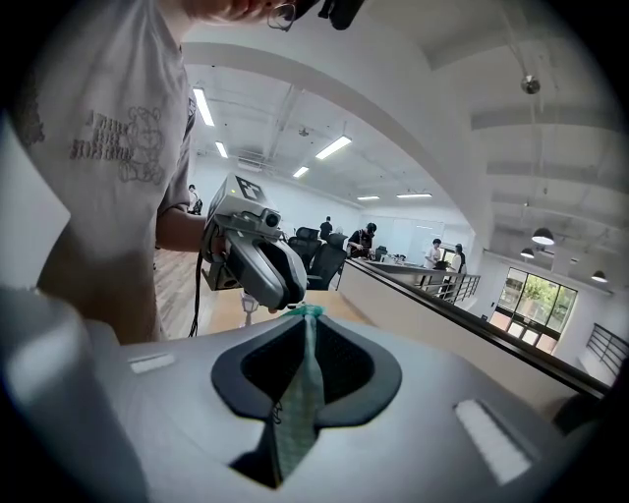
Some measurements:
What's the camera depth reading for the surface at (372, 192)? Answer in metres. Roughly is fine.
6.6 meters

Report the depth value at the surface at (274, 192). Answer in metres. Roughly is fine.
6.3 meters

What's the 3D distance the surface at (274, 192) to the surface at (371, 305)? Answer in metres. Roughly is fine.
6.5 meters

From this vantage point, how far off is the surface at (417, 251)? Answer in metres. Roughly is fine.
4.7 meters

